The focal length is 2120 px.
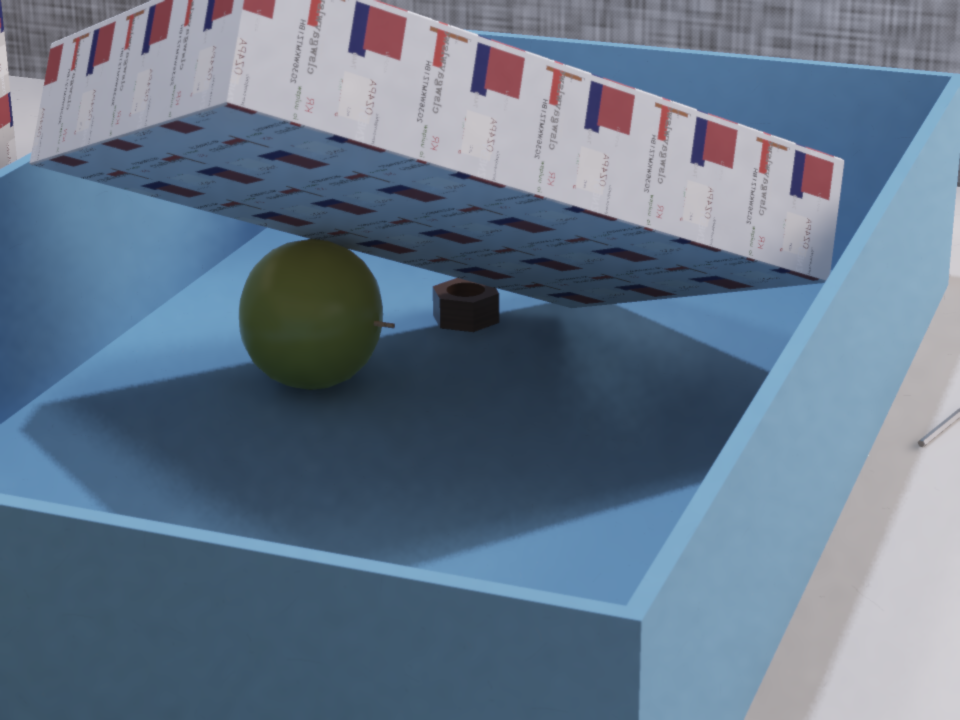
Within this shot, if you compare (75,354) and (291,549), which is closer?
(291,549)

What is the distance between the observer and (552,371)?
1059mm

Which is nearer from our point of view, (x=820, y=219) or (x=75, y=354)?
(x=820, y=219)

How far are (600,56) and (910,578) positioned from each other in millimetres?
422

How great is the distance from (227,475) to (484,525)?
12.6cm

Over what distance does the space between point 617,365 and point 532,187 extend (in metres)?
0.214

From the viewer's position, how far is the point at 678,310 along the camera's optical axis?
44.55 inches

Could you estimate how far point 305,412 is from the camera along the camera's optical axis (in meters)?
1.017

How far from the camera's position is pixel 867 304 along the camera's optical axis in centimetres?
91.5

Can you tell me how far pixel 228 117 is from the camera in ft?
2.672

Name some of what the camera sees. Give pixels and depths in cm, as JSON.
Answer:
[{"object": "box", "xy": [434, 151], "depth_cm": 84.4}]

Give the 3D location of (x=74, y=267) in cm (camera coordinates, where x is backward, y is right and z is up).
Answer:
(-105.2, -20.2, 4.6)

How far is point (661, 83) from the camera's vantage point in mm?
1178

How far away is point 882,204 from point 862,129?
22.2 centimetres

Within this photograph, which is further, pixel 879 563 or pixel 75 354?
pixel 75 354

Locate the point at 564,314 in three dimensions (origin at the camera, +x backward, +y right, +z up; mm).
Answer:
(-1128, 45, 24)

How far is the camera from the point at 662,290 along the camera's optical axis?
3.396 ft

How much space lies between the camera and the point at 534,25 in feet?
4.831
